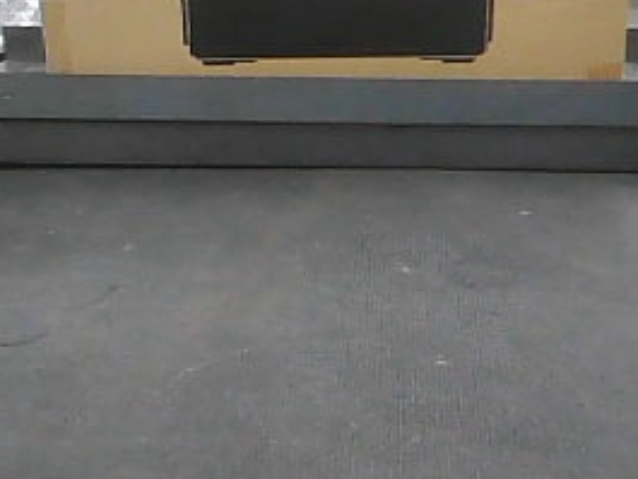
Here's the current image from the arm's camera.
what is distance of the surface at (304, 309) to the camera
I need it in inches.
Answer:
29 in
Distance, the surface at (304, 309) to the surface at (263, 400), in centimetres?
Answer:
10 cm
